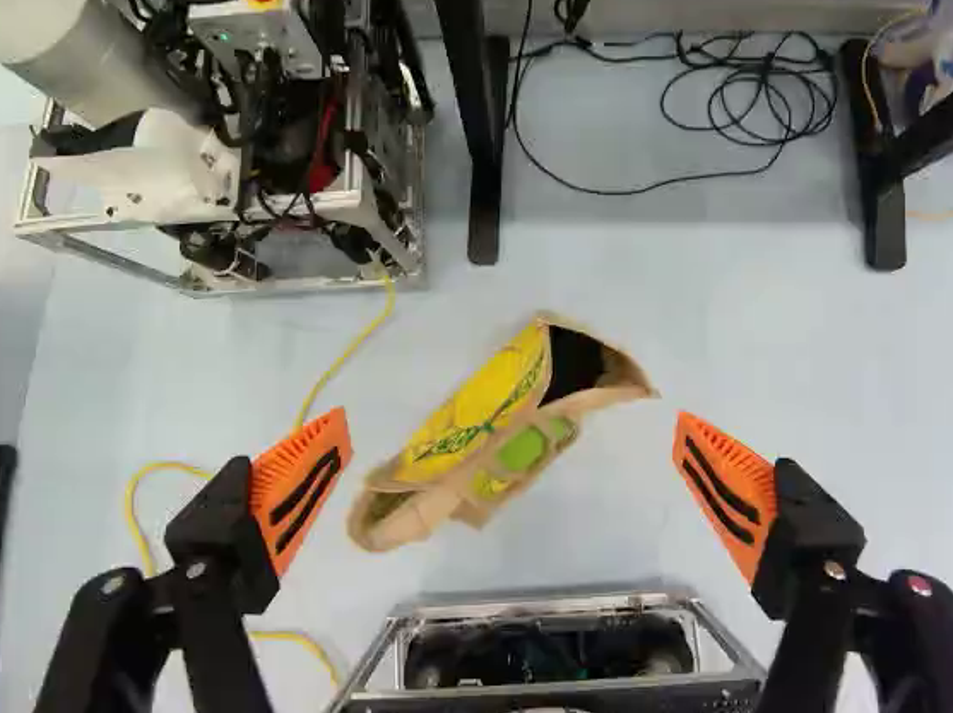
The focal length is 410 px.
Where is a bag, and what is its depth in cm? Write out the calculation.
Location: (497, 435)
Edges: (352, 539), (609, 345)
Apparent span = sqrt((609 - 352)**2 + (539 - 345)**2) = 322 px
Actual span ~ 44.5 cm
Depth = focal length * actual span / apparent span = 410 * 44.5 / 322 = 56.7 cm
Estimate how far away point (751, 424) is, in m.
0.844
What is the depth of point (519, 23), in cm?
100.3
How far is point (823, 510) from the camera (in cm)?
11.6
